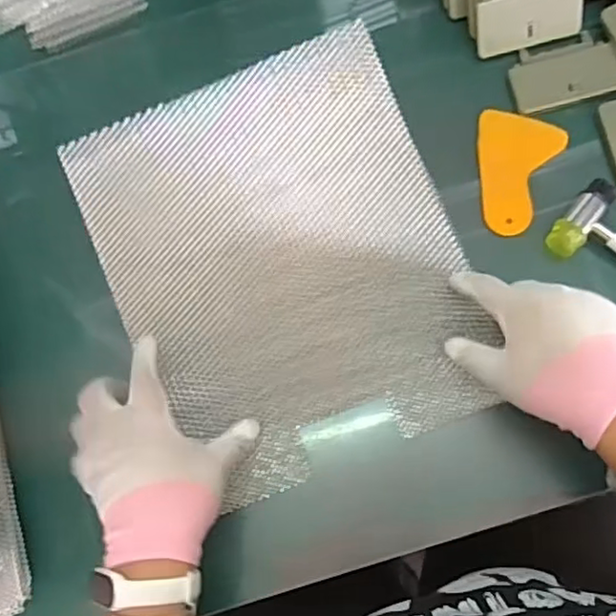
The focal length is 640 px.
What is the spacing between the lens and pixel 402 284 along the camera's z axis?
0.520m

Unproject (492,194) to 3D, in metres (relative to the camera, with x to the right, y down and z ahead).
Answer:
(0.149, -0.087, 0.532)

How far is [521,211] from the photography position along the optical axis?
1.729 ft

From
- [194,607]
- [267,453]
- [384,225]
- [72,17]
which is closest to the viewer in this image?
[194,607]

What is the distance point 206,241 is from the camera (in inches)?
21.70

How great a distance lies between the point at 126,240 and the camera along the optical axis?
21.55 inches

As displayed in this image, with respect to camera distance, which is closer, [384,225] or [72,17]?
[384,225]

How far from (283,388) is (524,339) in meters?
0.187

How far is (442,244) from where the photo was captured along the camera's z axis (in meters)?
0.526

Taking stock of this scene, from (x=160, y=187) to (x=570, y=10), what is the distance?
0.362 meters

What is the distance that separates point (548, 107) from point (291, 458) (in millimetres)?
355

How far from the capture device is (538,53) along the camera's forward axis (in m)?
0.565

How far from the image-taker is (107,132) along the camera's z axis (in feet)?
1.846

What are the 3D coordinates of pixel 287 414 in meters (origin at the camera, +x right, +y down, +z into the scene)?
(-0.015, 0.086, 0.495)

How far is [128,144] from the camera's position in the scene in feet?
1.843

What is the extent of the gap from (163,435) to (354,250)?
0.215m

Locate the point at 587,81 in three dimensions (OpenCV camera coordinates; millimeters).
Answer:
(229, -178, 553)

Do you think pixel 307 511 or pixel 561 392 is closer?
pixel 561 392

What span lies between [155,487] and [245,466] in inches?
2.97

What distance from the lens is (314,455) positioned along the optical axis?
565 millimetres

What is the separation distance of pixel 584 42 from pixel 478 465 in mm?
360

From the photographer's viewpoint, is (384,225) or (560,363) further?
(384,225)

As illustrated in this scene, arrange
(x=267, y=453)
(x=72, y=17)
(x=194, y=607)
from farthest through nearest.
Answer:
(x=72, y=17) → (x=267, y=453) → (x=194, y=607)
